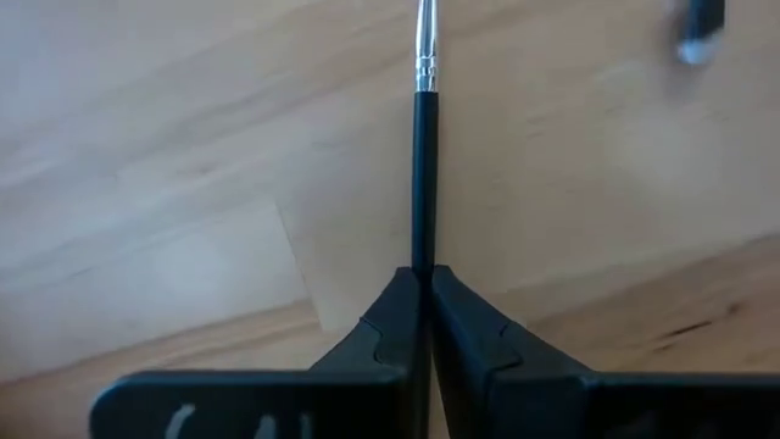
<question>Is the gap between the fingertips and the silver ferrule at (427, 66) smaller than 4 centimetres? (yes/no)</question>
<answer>no</answer>
